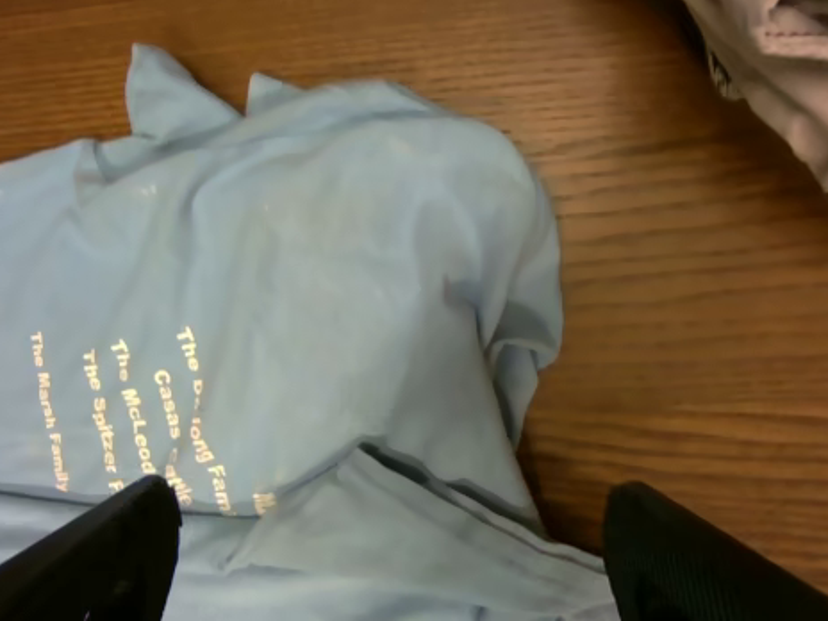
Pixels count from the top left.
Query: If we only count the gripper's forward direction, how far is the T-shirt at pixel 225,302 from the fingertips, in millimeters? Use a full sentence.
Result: The approach-axis offset between the TCP and the T-shirt at pixel 225,302 is 189 millimeters.
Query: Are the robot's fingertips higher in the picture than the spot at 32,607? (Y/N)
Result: Y.
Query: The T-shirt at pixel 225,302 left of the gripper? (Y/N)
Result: Y.
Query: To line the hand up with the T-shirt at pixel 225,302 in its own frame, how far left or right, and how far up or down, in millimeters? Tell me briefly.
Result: Shift 83 millimeters to the left and 51 millimeters down.
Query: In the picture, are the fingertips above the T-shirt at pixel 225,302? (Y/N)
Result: N.
